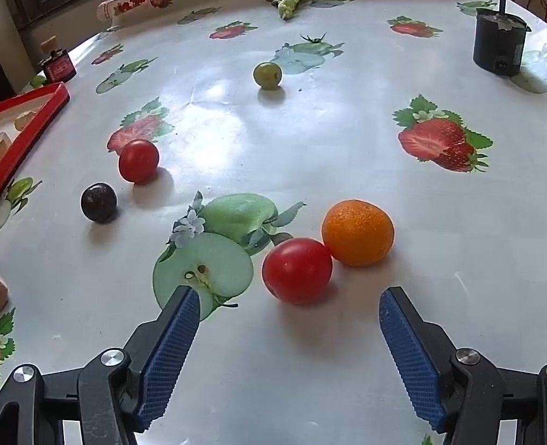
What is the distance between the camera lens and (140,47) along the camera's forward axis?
0.49 metres

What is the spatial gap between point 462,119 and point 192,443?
283 millimetres

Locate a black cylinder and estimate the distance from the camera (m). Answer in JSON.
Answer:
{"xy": [500, 41], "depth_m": 0.237}

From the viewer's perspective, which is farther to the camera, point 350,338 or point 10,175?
point 10,175

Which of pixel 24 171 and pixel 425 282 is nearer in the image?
pixel 425 282

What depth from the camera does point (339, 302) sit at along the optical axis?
0.16m

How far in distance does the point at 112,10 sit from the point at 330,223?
747 mm

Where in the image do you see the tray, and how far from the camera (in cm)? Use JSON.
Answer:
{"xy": [10, 163], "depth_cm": 29.5}

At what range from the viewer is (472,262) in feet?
0.50

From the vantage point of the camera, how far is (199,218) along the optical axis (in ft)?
0.68

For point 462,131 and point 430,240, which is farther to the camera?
point 462,131

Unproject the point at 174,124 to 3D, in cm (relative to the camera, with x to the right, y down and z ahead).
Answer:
(-9.1, -8.8, 28.5)

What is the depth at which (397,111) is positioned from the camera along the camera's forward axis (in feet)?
0.80

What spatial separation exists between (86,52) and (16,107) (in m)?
0.25

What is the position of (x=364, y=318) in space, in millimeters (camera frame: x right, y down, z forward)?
(43, 46, 148)

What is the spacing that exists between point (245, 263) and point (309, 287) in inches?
1.94

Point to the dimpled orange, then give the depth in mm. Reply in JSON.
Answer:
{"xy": [357, 233], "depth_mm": 149}

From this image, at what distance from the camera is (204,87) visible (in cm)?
32.4

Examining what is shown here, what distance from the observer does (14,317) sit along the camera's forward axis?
0.18 meters

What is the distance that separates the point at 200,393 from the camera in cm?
13.8
